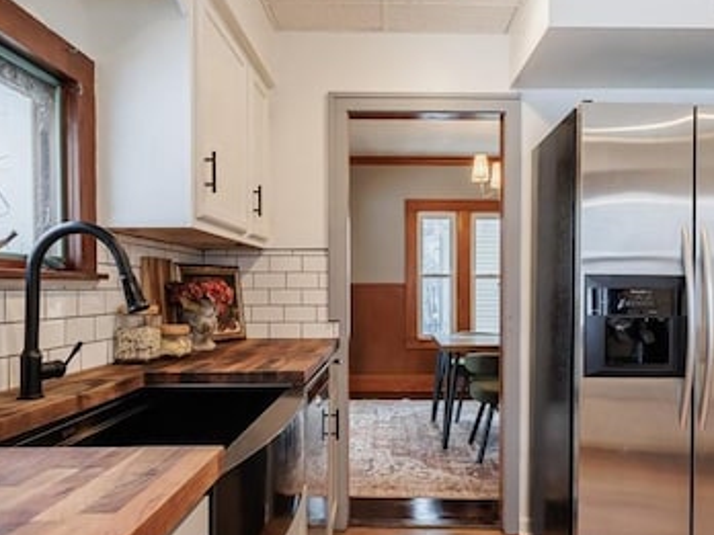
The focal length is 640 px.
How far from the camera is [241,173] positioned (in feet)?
8.13

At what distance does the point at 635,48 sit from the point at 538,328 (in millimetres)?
1203

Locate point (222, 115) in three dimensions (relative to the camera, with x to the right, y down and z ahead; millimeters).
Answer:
(-446, -508, 2267)

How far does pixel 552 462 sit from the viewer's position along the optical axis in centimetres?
247

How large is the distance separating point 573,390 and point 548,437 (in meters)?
0.45

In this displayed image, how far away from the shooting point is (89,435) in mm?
1508

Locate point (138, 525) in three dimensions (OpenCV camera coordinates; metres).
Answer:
(-0.23, 0.28, 0.69)

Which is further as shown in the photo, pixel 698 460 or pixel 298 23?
pixel 298 23

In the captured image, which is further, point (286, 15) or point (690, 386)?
point (286, 15)

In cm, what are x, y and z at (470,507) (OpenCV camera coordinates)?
(59, 125, 322)

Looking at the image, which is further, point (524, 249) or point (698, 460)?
point (524, 249)

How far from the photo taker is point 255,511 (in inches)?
47.6

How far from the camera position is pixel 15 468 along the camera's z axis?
92 cm

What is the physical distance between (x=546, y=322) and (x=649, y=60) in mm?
1142

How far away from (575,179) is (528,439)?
1.31 meters

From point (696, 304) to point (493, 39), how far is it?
5.21 feet

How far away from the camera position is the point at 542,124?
2.98 m

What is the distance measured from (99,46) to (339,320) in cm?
148

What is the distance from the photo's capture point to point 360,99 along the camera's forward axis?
306cm

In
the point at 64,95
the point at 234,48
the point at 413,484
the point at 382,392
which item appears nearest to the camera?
the point at 64,95

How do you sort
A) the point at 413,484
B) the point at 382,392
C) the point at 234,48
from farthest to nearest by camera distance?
the point at 382,392, the point at 413,484, the point at 234,48

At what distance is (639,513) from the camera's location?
2.09 metres

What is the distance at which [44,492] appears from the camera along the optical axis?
0.81m
